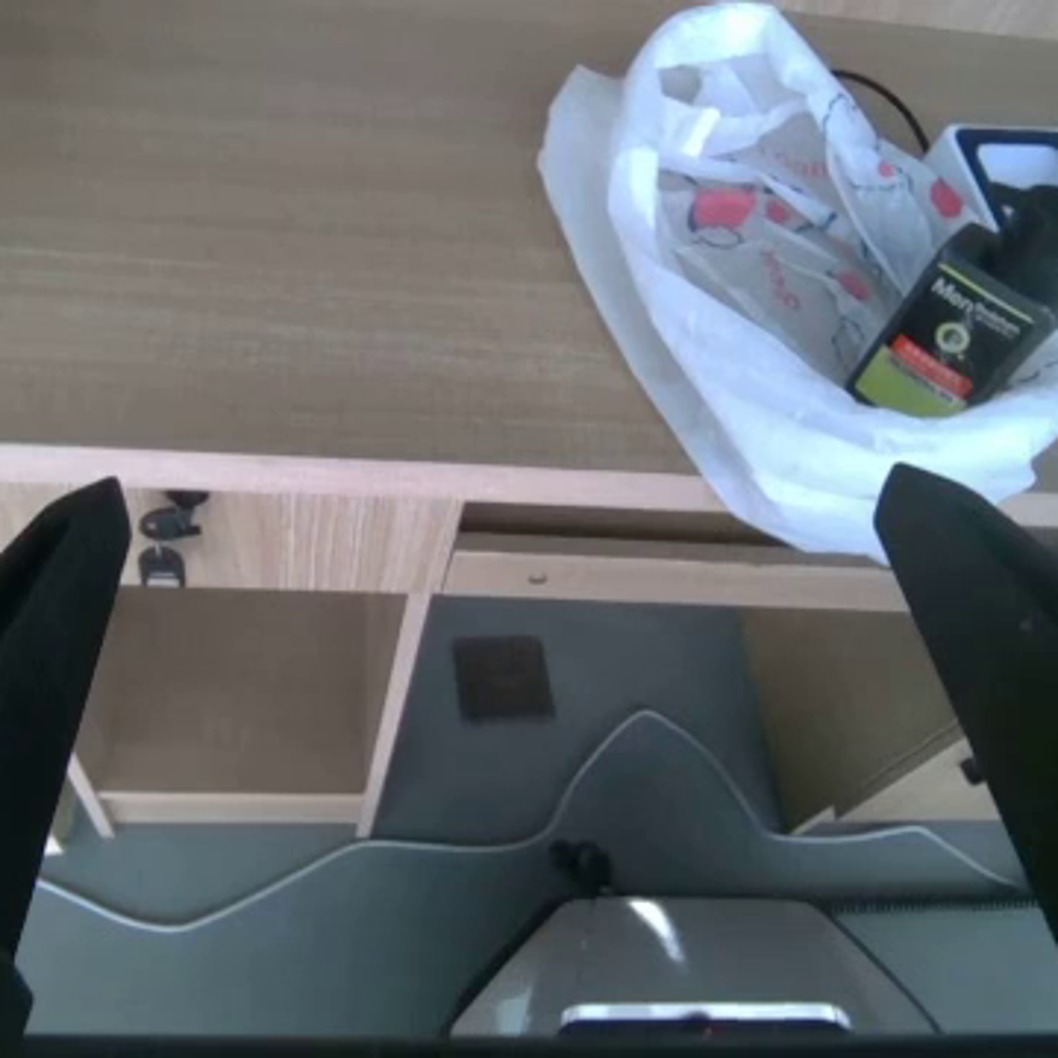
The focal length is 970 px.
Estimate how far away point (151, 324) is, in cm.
48.9
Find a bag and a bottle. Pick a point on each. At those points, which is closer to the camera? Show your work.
Bag: at (756, 221), depth ≈ 59.8 cm
Bottle: at (991, 295), depth ≈ 44.9 cm
Depths: 44.9 < 59.8
Answer: bottle
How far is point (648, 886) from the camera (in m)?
1.059
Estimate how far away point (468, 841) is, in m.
1.064
